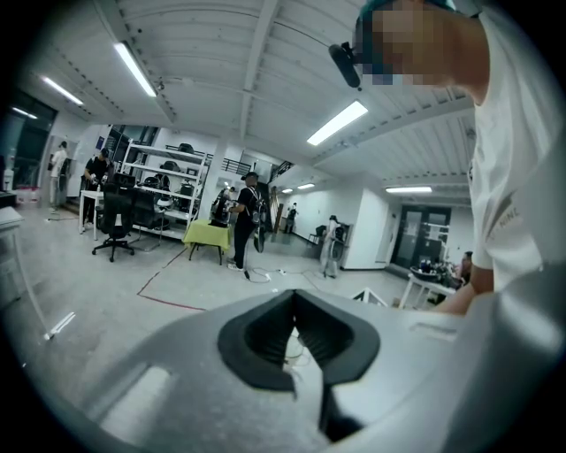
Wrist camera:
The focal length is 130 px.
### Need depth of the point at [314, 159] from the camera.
361.6 centimetres.

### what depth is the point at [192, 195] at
244.7 centimetres.

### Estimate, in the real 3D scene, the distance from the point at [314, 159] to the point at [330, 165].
55.9 centimetres.

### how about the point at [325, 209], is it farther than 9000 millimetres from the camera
No.

